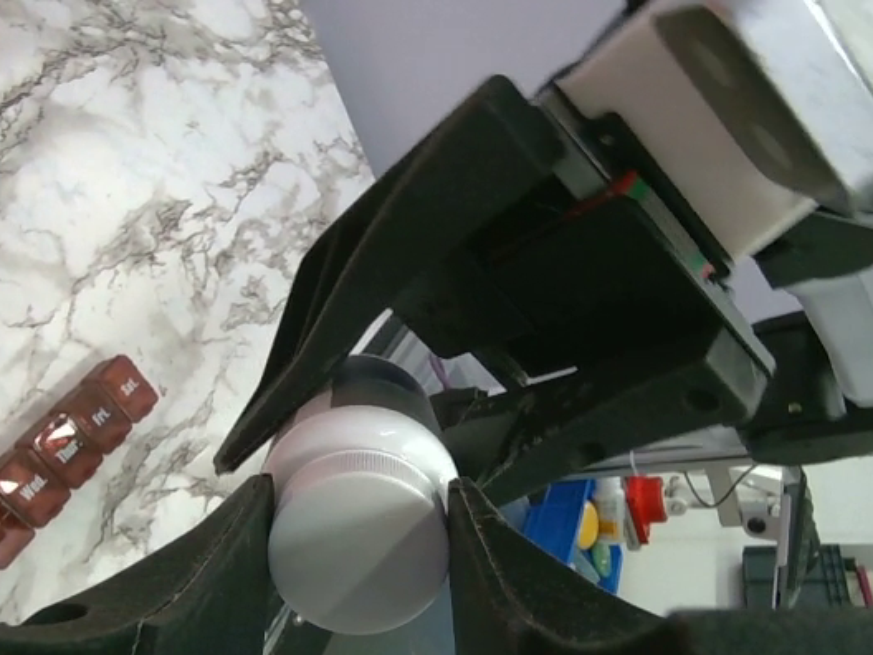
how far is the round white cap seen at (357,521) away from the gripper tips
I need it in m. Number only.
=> 0.015
